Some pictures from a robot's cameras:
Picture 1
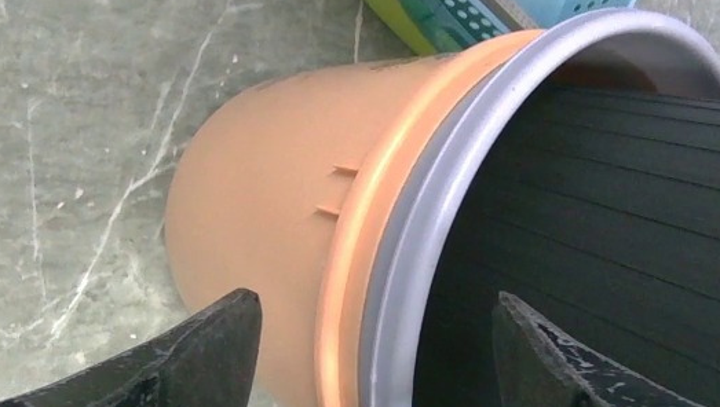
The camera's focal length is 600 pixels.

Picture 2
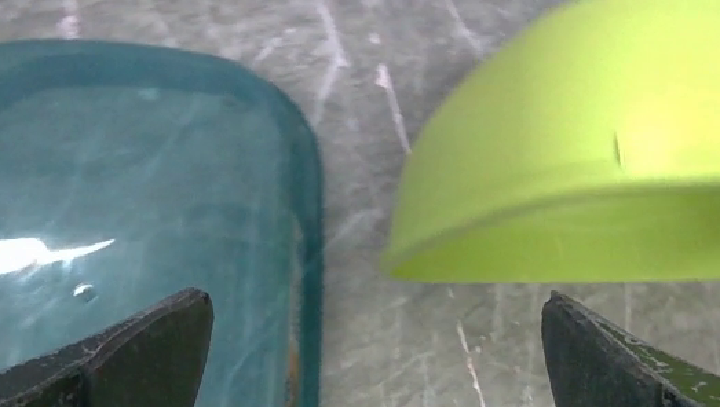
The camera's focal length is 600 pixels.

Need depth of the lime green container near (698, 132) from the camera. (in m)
0.164
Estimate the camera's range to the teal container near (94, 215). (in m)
0.415
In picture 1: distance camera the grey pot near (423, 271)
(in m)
0.173
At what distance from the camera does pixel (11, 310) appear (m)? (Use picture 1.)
0.377
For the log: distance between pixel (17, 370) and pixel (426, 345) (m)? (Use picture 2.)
0.342
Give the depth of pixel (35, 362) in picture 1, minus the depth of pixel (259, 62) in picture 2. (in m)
-0.090
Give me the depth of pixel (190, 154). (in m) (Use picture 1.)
0.406
